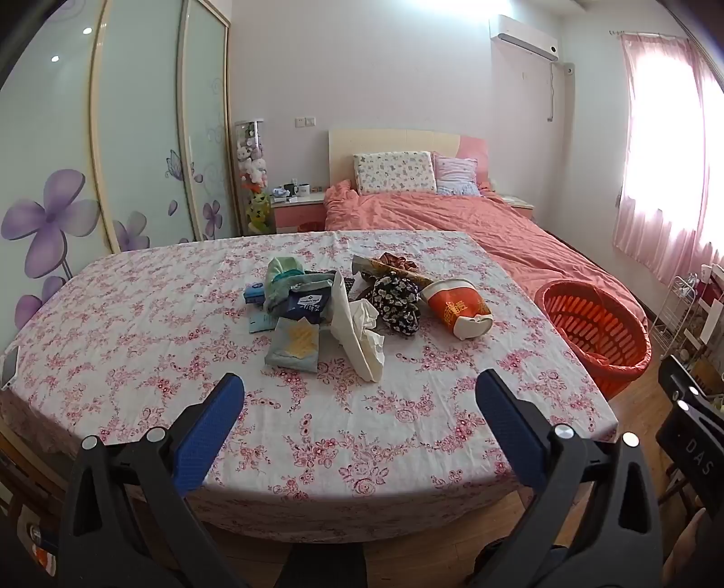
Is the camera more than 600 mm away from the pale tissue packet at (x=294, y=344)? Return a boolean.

False

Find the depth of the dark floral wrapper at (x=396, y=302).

33.5 cm.

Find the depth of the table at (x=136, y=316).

37.3 cm.

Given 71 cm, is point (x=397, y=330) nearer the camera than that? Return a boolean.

True

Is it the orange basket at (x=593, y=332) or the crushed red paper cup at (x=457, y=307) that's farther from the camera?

The orange basket.

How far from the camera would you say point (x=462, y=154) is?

223.4 cm.

